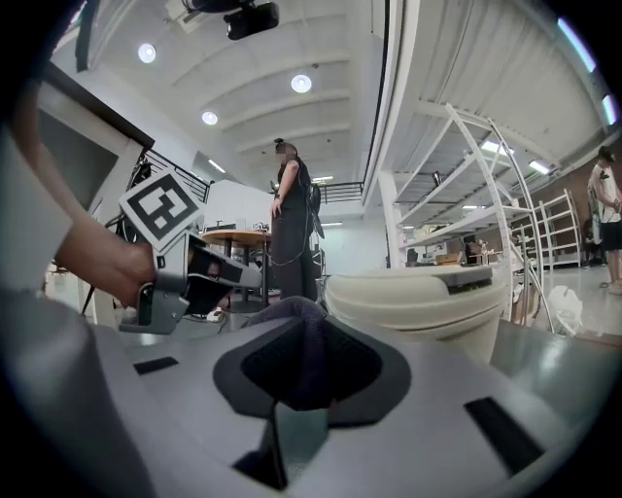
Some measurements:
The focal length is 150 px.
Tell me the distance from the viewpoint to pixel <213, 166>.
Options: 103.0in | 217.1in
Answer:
217.1in
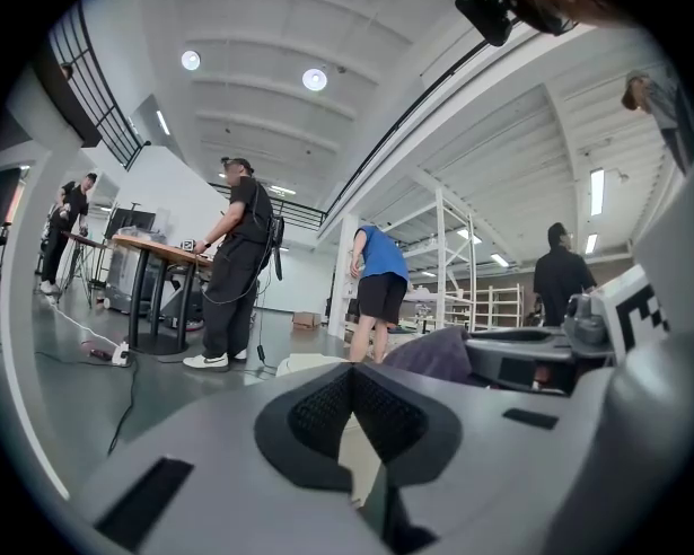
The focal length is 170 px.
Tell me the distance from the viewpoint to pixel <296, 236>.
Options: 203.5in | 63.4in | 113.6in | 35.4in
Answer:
203.5in
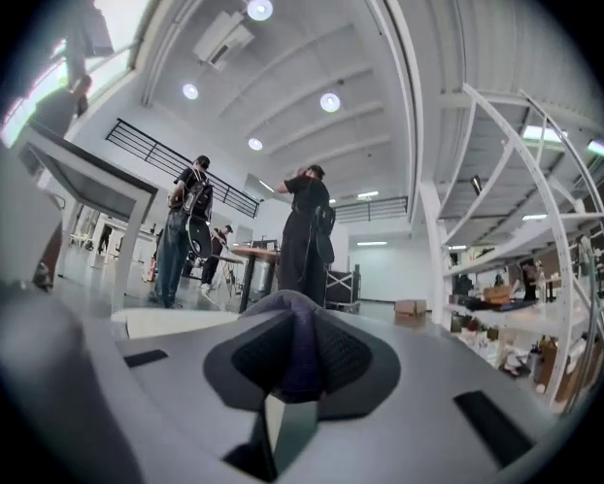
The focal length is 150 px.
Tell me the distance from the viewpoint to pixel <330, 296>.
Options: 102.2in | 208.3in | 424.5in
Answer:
102.2in
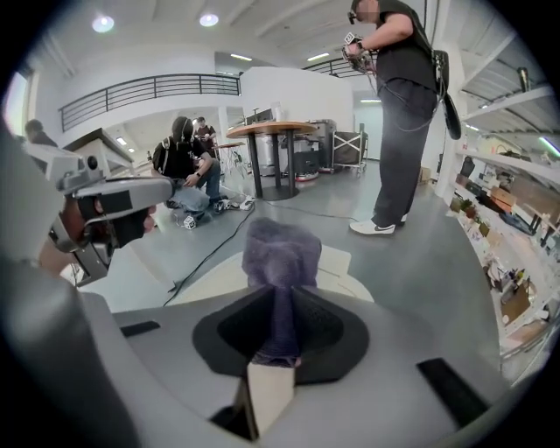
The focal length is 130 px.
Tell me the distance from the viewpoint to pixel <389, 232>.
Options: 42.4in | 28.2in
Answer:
28.2in
